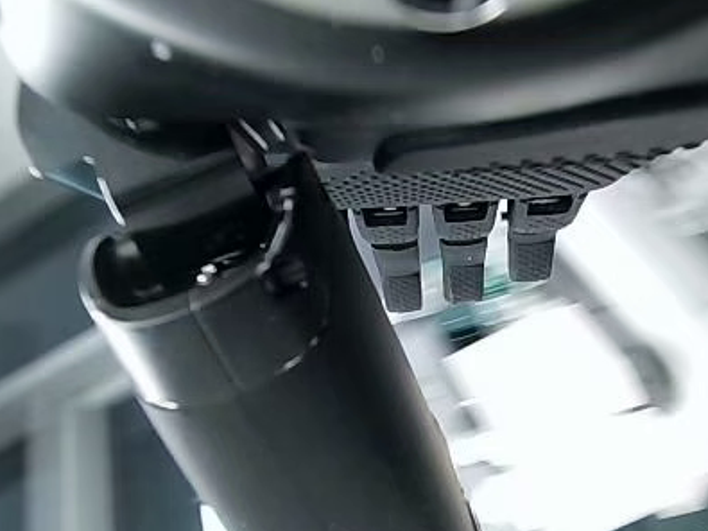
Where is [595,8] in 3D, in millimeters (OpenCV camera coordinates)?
(21, -22, 49)

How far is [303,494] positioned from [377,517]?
0.041 feet

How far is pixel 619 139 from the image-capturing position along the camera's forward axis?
62mm

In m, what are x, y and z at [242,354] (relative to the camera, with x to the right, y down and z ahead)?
(-0.013, 0.011, 0.065)

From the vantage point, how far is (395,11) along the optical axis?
4.8 centimetres

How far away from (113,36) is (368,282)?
1.57 inches

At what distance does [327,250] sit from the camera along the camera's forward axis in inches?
2.66

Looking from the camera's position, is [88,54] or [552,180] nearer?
[88,54]

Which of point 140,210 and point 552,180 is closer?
point 140,210

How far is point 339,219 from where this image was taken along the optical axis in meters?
0.071

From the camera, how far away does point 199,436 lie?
2.74 inches

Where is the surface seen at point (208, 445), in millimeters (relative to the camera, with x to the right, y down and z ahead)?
(-19, 24, 70)

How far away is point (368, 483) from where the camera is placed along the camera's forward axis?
0.074 m

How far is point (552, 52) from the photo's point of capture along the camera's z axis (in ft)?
0.165

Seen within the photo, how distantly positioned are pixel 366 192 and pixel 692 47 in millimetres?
46

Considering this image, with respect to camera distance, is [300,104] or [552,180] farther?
[552,180]

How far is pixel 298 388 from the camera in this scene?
0.222 ft

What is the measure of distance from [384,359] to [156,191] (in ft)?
0.116

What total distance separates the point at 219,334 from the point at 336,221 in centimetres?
2.0

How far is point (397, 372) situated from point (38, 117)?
52 millimetres

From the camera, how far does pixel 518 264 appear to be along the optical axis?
154mm
